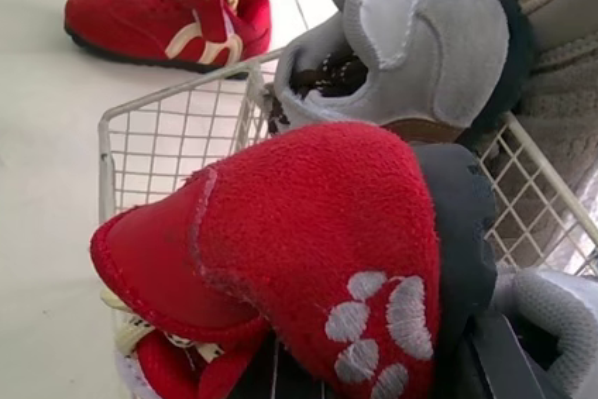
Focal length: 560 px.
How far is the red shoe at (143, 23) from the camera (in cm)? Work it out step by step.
Real size ≈ 16.1 cm
Edge pixels: (65, 23), (270, 23)
Size in pixels = 270 - 65 = 205 px
Depth = focal length * real size / size in pixels = 560 * 16.1 / 205 = 44.0 cm
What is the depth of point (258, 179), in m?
0.068
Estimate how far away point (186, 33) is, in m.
0.441
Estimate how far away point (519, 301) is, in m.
0.094
